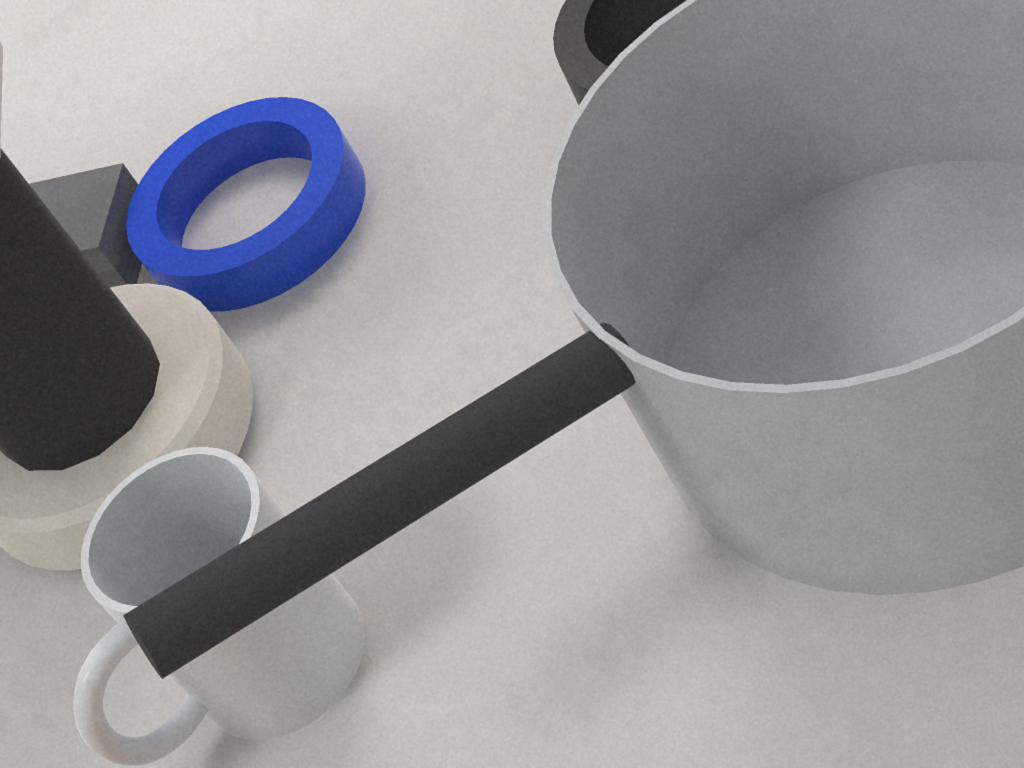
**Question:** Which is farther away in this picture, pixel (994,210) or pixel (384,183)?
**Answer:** Pixel (384,183)

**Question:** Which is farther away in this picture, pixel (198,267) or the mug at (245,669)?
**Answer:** Pixel (198,267)

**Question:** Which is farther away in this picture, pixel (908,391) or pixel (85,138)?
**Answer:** Pixel (85,138)

